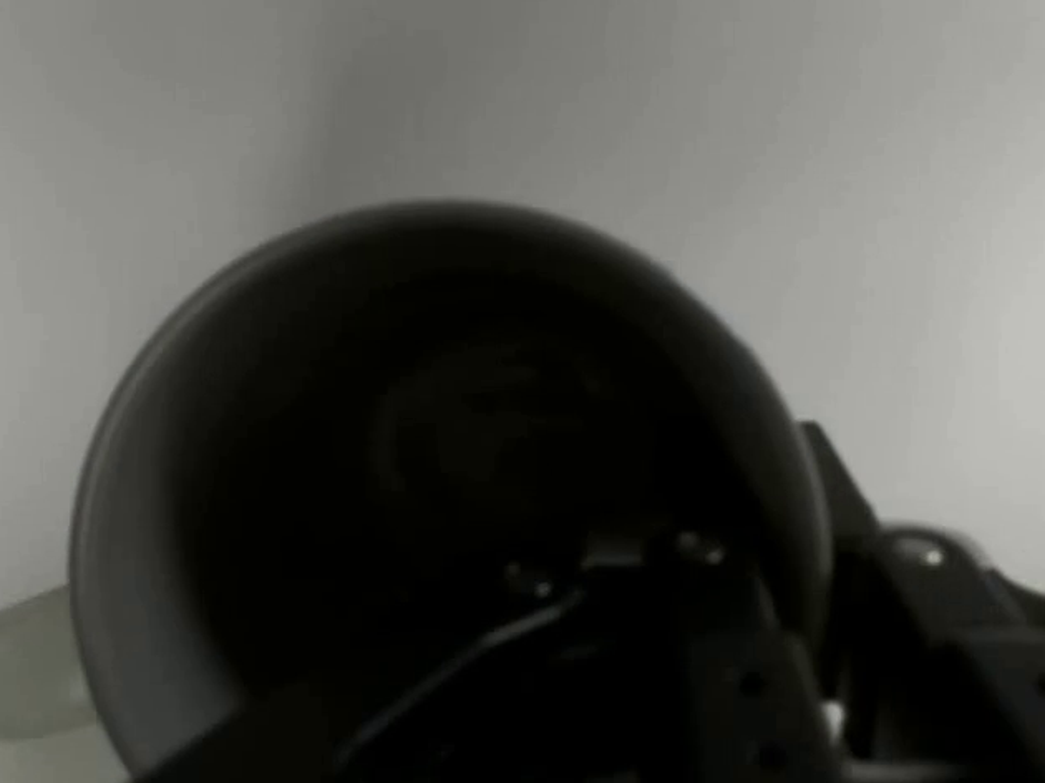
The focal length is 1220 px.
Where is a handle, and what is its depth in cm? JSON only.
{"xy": [15, 671], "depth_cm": 26.0}
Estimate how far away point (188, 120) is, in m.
0.264
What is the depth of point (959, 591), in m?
0.121
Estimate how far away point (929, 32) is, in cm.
25.5
